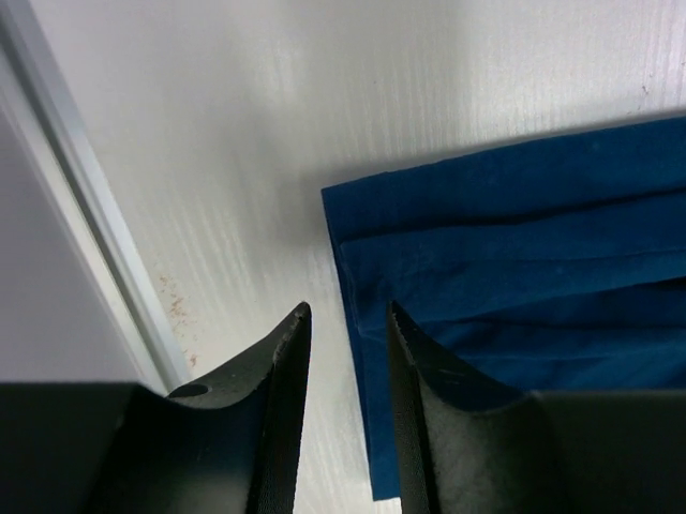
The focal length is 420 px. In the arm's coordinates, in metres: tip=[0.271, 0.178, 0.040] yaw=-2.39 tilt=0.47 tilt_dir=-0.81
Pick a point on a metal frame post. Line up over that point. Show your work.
Metal frame post: pixel (75, 214)
Spot straight below the gripper: (344, 286)
Gap right in the picture ≈ -0.138 m
Gap up in the picture ≈ 0.013 m
Picture right, in the arm's axes = (cos(yaw), sin(yaw)) = (cos(-2.39), sin(-2.39)) = (-0.731, -0.683)
Picture up, in the arm's axes = (-sin(yaw), cos(yaw)) = (0.683, -0.731)
Move = gap right * picture right + gap up * picture up = -0.138 * (-0.731, -0.683) + 0.013 * (0.683, -0.731) = (0.110, 0.085) m
Target = tip + move = (0.271, 0.178) + (0.110, 0.085) = (0.381, 0.263) m
Length of the move = sqrt(0.110^2 + 0.085^2) = 0.139 m
Already lined up (within 0.02 m)? 0.139 >= 0.02, so no
